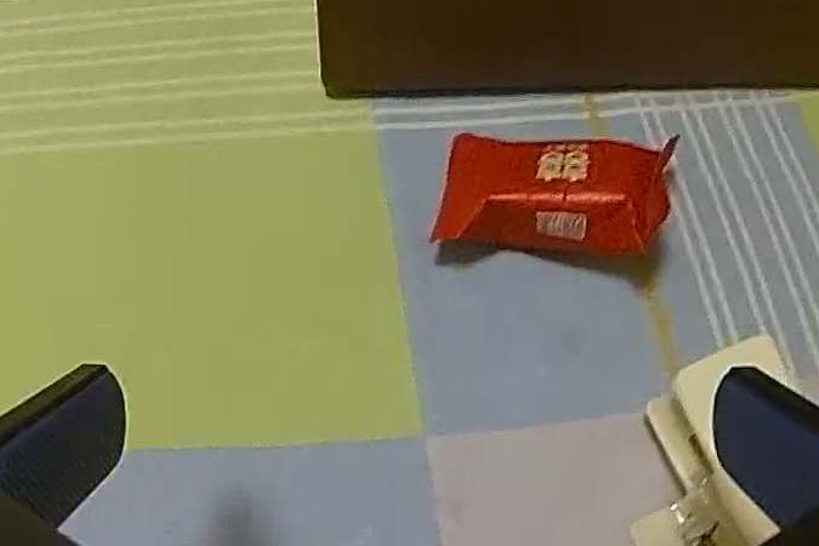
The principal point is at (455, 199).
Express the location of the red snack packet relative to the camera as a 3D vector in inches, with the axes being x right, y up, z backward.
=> (1.7, -0.4, -9.4)
